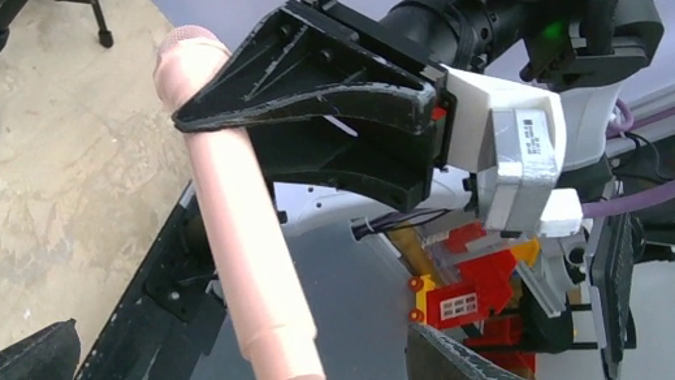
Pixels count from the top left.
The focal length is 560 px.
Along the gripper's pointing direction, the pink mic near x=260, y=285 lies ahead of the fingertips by 2.1 in.
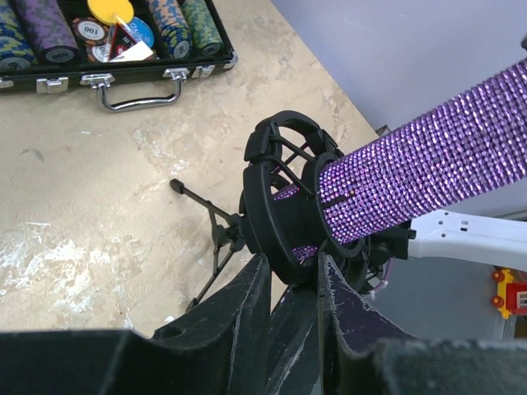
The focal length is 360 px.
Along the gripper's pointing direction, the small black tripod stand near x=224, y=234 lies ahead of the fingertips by 7.5 in.
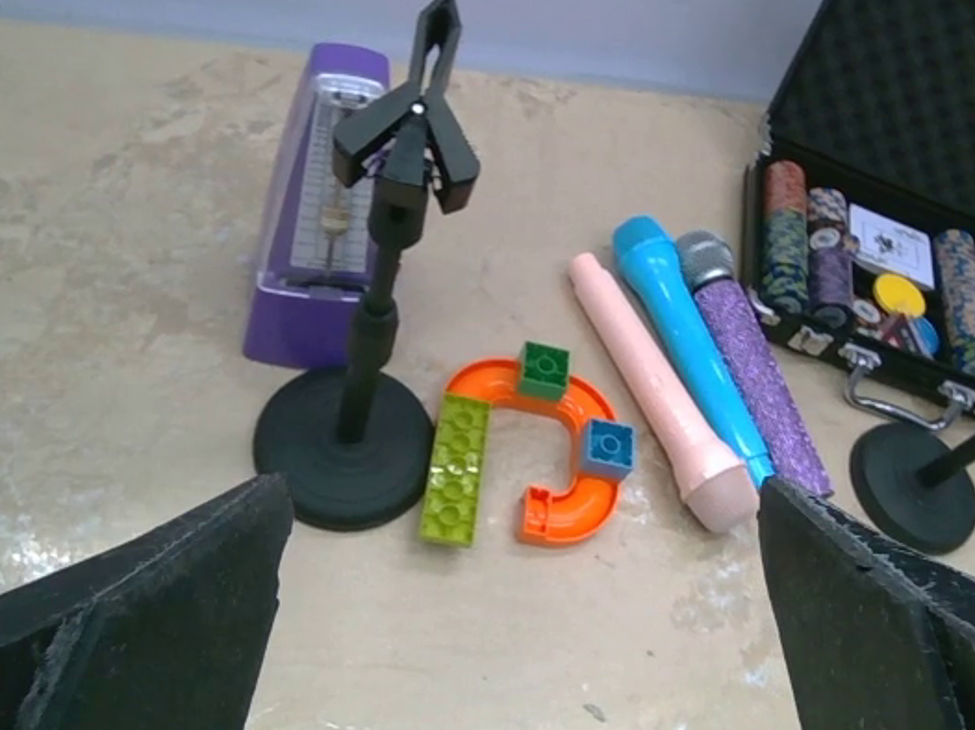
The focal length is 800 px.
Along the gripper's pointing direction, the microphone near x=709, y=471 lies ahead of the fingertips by 8.3 in.
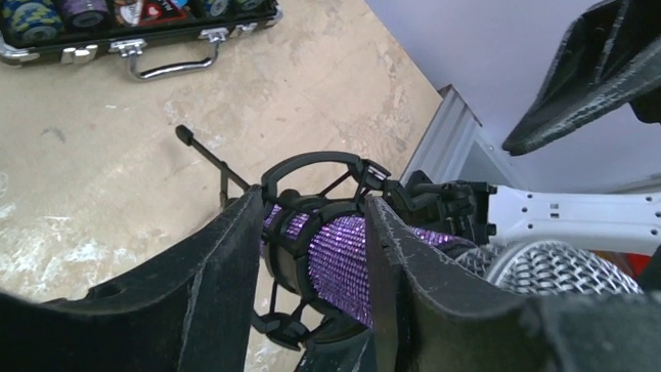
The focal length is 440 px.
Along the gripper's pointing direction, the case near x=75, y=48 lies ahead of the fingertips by 9.3 in.
